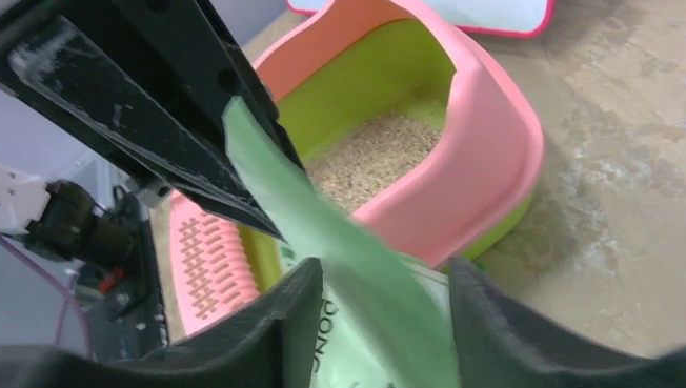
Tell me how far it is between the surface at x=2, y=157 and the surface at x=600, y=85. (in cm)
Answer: 92.3 cm.
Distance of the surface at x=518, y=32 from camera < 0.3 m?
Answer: No.
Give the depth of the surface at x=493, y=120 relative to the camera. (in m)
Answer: 0.297 m.
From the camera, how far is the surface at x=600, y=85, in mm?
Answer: 414 mm.
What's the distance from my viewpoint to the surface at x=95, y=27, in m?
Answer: 0.152 m.
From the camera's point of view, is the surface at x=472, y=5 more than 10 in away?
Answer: Yes.
